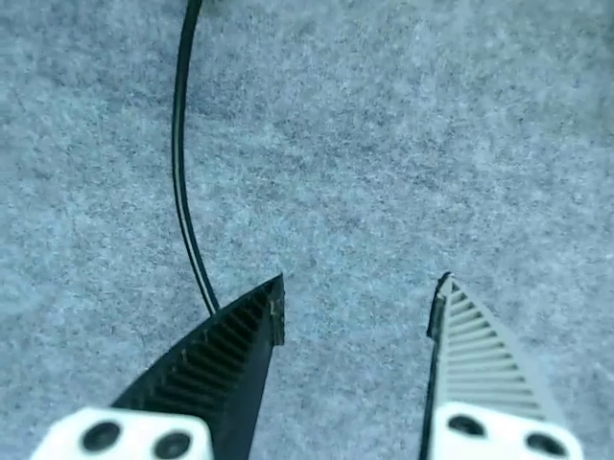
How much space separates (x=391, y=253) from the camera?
166 mm

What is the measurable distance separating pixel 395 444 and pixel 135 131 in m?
0.164

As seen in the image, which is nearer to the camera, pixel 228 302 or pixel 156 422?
pixel 156 422

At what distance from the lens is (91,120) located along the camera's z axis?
0.524 ft

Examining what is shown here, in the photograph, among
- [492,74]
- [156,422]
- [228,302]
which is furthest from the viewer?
[228,302]

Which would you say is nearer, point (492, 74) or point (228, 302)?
point (492, 74)

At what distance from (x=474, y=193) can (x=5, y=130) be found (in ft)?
0.577

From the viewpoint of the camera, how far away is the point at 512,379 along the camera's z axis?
8.7 cm

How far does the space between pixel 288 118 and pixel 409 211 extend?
5.6cm

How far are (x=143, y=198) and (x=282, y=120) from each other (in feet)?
0.199

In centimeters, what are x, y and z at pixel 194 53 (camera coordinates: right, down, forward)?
(-4.0, -6.3, 15.3)

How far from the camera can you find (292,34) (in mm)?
151

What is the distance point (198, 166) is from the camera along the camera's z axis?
0.162 meters

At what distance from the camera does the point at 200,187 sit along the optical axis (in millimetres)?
163

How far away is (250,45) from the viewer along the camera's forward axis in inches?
6.00

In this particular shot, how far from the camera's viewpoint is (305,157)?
0.160m

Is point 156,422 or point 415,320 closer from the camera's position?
point 156,422

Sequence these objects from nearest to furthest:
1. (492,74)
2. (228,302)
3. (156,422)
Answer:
(156,422) → (492,74) → (228,302)

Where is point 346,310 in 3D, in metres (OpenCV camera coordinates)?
(0.016, 0.032, 0.171)

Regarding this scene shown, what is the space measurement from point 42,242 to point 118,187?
1.52 inches

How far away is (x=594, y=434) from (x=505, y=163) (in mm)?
121

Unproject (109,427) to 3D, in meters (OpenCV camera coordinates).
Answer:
(-0.033, 0.033, 0.073)

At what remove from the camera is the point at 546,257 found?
0.538 ft
